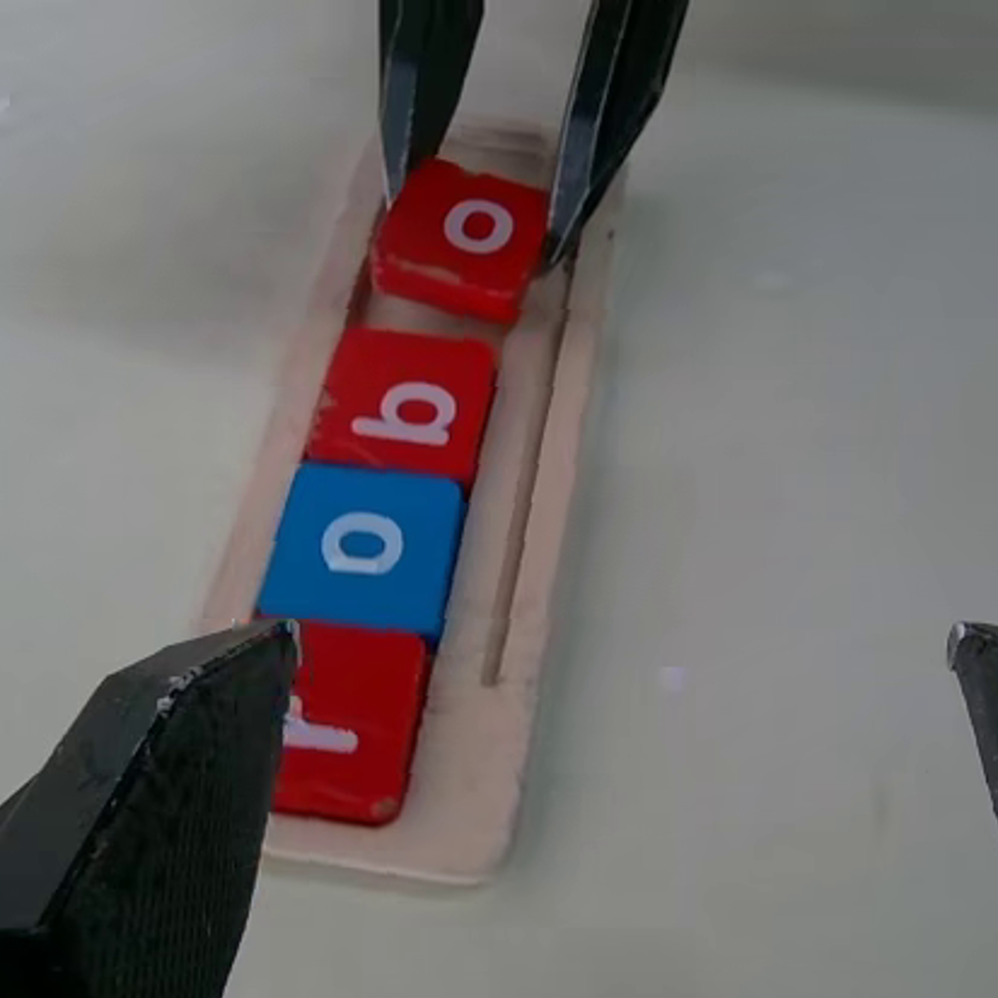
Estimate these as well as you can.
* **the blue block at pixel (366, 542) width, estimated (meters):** 0.032
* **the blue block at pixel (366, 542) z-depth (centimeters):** 17.0
